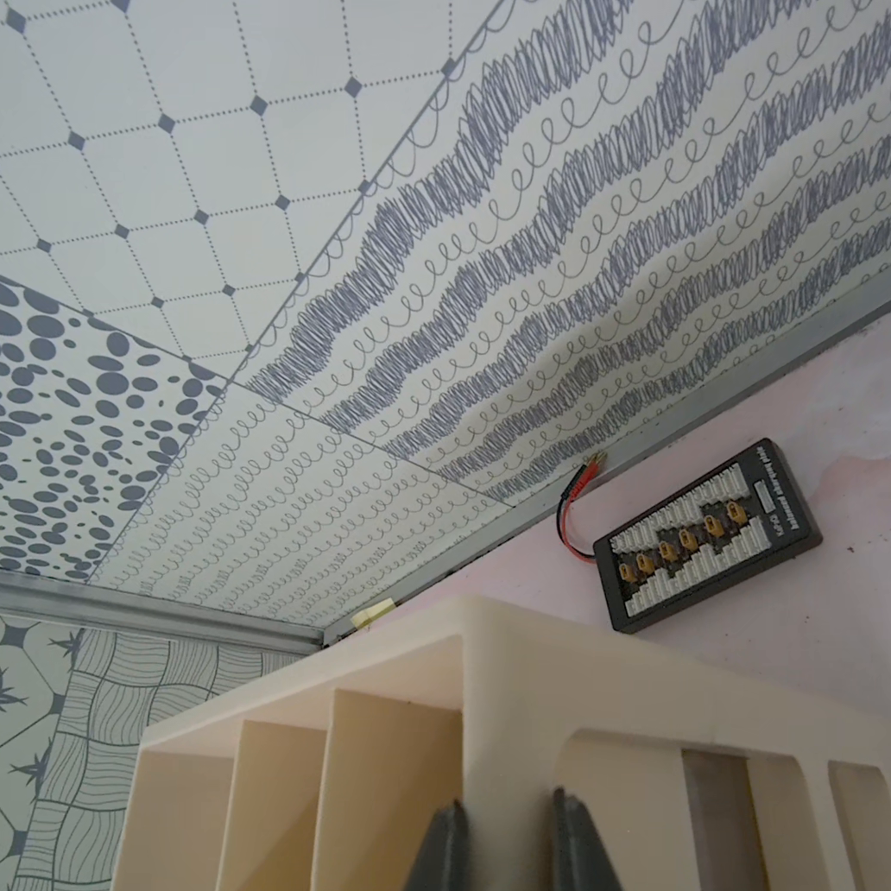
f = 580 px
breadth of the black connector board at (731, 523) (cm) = 6.8
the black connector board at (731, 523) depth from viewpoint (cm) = 36.4
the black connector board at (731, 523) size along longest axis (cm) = 14.1
